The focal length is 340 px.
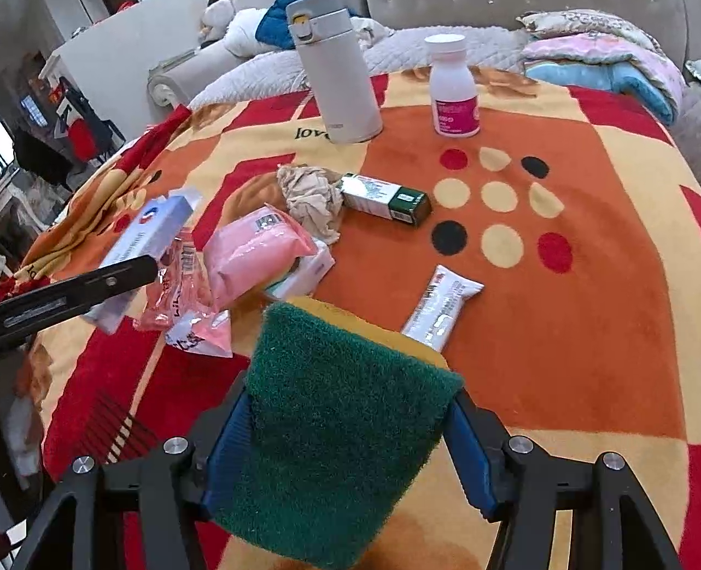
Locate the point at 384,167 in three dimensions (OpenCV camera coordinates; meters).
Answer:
(0.032, -0.112, 0.307)

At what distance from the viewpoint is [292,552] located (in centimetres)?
9.5

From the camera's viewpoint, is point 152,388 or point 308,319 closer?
point 308,319

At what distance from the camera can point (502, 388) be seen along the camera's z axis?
0.163 m

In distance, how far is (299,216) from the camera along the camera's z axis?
25.0 cm

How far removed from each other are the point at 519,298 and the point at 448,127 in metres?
0.206

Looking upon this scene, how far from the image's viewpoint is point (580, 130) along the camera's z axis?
0.916 feet

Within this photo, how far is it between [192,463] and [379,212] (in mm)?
224

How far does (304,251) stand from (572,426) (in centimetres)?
18.9

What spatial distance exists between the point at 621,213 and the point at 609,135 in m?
0.146

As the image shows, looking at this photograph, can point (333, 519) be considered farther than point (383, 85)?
No

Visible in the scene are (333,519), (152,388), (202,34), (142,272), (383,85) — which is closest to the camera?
(333,519)

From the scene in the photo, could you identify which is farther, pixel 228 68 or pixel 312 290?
pixel 228 68

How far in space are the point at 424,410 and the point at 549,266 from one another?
0.157 metres

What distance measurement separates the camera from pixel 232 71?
51.26 inches

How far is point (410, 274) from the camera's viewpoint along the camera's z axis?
22.6cm

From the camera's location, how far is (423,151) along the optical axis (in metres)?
0.308

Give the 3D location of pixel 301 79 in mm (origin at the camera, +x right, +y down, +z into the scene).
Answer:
(-173, -749, 1058)

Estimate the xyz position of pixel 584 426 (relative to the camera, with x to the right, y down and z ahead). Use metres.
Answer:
(0.122, 0.072, 0.133)

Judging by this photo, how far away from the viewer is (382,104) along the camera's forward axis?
39.6 cm

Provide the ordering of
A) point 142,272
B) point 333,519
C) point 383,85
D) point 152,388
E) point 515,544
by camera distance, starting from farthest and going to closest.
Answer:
point 383,85
point 152,388
point 142,272
point 333,519
point 515,544

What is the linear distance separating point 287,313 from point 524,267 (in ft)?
0.560

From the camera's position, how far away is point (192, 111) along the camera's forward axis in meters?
0.619
